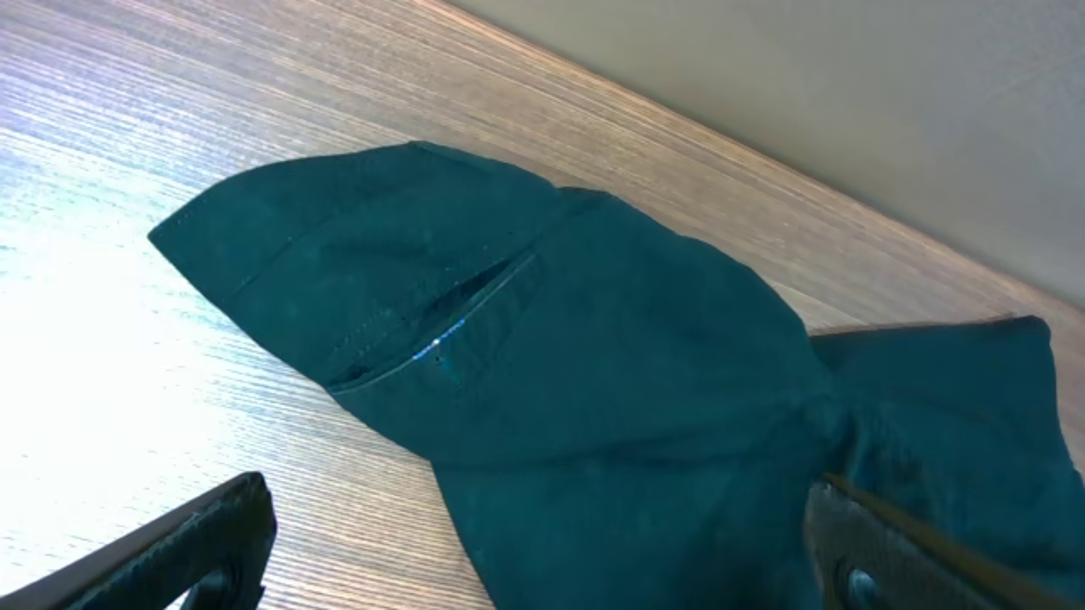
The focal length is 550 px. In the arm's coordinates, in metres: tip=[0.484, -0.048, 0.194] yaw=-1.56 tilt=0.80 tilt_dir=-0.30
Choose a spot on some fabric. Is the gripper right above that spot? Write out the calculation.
Fabric: pixel (539, 338)
Going straight down, the gripper lands at: (422, 482)
Gap right in the image: about 0.040 m
Gap up in the image: about 0.062 m
Image right, in the arm's axes = (cos(yaw), sin(yaw)) = (cos(-1.56), sin(-1.56)) = (0.011, -1.000)
Image up, in the arm's axes = (-sin(yaw), cos(yaw)) = (1.000, 0.011)
Move = gap right * image right + gap up * image up = 0.040 * (0.011, -1.000) + 0.062 * (1.000, 0.011) = (0.062, -0.039) m
Target = tip + move = (0.484, -0.048) + (0.062, -0.039) = (0.546, -0.087) m
Length of the move = sqrt(0.062^2 + (-0.039)^2) = 0.073 m
Lined up (within 0.02 m)? 0.073 >= 0.02, so no
